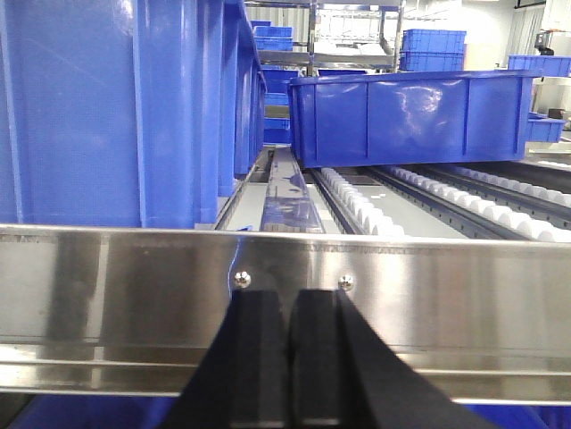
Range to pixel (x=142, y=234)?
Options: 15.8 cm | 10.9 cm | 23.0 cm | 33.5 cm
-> 23.0 cm
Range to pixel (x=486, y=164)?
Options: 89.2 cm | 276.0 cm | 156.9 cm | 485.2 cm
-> 89.2 cm
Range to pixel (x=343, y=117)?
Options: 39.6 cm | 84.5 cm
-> 84.5 cm
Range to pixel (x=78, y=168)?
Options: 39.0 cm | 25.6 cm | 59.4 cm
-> 25.6 cm
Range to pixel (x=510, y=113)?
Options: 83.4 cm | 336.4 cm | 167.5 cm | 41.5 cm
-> 83.4 cm
